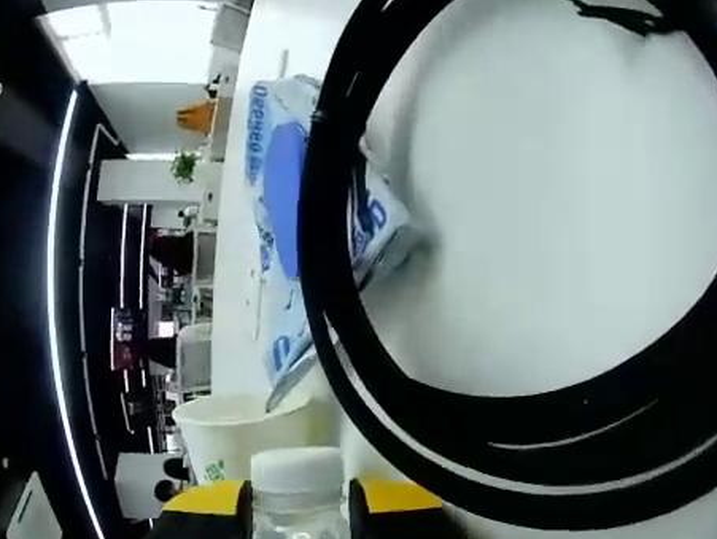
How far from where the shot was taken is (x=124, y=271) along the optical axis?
14.322ft

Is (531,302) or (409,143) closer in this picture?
(531,302)

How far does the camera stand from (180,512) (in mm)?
67

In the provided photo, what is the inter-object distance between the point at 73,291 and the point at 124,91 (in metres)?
2.935

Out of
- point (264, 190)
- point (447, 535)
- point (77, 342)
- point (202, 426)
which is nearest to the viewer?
point (447, 535)

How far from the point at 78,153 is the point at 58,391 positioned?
3.333 m

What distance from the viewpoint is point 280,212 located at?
19.9cm

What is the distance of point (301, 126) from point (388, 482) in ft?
0.543

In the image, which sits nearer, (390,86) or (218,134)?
(390,86)

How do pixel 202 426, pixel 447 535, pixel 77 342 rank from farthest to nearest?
pixel 77 342 > pixel 202 426 > pixel 447 535

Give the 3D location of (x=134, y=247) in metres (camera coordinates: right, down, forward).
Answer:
(-3.453, -0.474, 4.464)

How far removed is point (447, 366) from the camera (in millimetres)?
87

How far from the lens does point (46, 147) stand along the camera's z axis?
266.9 centimetres

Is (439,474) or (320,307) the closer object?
(439,474)

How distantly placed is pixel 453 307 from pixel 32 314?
14.874ft

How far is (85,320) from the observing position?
3607 millimetres

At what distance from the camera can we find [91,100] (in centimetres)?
344.2

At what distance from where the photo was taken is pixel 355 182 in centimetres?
11.4

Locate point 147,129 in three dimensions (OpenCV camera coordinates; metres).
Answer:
(-3.270, -2.448, 4.398)

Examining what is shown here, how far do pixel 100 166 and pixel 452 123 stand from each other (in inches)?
225.81

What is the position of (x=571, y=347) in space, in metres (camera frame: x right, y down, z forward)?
(0.043, 0.013, 0.056)

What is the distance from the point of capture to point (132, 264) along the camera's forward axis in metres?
4.434

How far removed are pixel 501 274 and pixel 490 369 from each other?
22 mm
